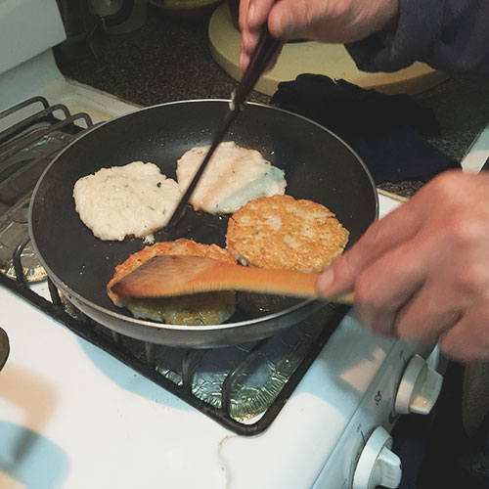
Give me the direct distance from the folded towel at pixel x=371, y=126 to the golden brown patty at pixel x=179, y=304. 28.6 cm
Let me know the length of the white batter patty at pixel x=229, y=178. 9.4 cm
